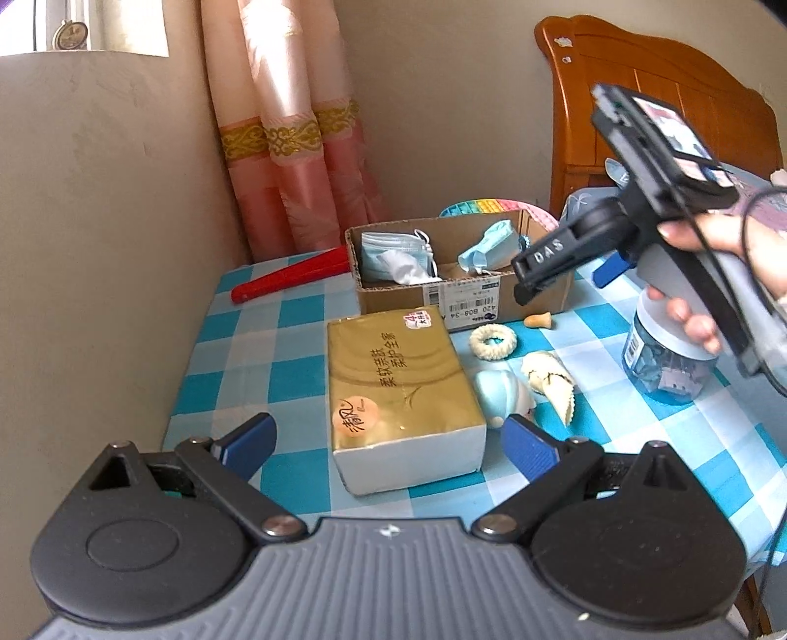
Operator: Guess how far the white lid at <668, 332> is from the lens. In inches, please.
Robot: Estimated at 9.2 in.
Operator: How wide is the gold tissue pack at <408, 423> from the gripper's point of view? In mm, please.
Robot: roughly 93 mm
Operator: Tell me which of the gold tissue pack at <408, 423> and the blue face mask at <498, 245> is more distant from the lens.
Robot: The blue face mask.
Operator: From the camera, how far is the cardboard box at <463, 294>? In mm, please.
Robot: The depth is 337 mm.
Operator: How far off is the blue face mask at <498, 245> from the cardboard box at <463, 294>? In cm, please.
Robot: Roughly 10.6 cm in a straight line.
